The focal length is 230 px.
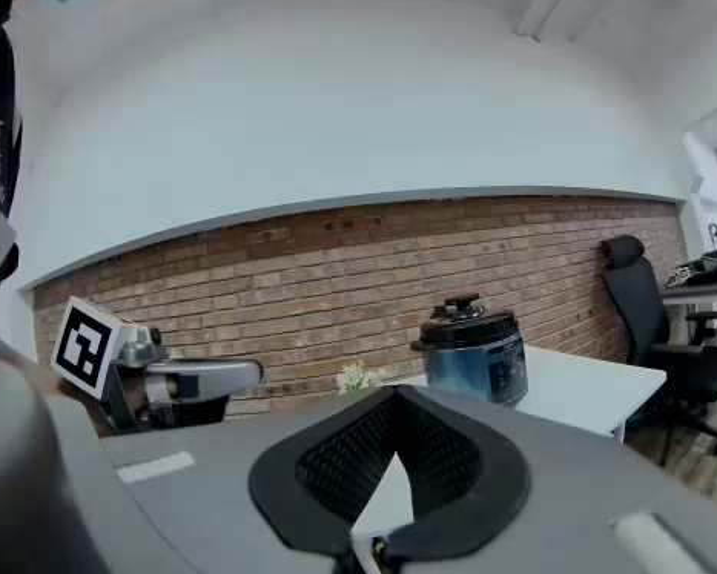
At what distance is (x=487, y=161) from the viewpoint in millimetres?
774

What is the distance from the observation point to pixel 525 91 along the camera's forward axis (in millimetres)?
817

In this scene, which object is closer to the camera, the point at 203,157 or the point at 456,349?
the point at 456,349

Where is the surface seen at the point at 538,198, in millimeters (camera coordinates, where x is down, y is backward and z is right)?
(-445, -908, 892)

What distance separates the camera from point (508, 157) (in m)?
0.777

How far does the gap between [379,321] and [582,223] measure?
1237mm

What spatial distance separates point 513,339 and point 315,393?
0.710 meters

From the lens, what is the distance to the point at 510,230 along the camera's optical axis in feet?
2.933

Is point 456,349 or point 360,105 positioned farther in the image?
point 360,105

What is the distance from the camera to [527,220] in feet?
2.949

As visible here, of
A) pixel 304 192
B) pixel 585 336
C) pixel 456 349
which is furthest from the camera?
pixel 585 336

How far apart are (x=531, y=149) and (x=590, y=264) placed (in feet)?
2.302

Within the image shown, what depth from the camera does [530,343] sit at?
848mm

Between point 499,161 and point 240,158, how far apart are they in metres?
1.034

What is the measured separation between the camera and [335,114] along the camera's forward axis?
0.790m

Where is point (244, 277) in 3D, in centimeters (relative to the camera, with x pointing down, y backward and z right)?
(-3.6, -89.1, -44.8)

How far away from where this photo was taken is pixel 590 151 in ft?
2.584

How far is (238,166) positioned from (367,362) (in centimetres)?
87.6

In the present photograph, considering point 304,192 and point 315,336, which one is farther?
point 315,336

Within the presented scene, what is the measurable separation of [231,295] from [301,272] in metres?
0.302

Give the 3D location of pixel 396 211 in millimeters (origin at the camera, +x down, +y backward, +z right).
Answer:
(-310, -905, 152)

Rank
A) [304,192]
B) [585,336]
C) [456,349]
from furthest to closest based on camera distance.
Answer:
1. [585,336]
2. [304,192]
3. [456,349]

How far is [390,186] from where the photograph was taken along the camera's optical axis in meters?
0.765
